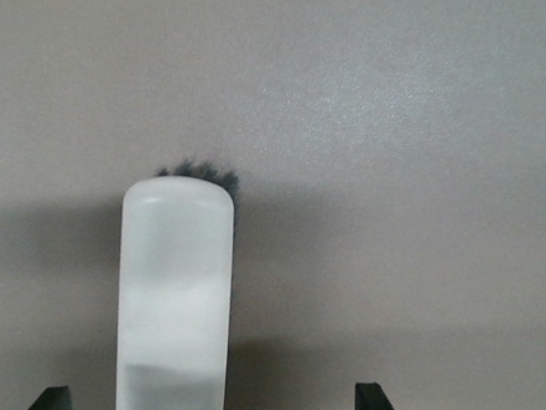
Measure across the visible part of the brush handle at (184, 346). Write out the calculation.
Physical size ≈ 4.0 cm
Edge pixels: (118, 343), (226, 348)
Size in pixels = √((226 - 118)² + (348 - 343)²) = 108 px
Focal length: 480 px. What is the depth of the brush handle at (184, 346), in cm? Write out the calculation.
Depth = focal length × physical size / size in pixels = 480 × 4.0 / 108 = 17.8 cm
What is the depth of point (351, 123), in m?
0.201
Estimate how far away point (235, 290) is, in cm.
21.1
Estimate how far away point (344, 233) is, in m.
0.207
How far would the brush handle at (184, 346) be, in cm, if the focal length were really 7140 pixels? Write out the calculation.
Depth = focal length × physical size / size in pixels = 7140 × 4.0 / 108 = 264.4 cm
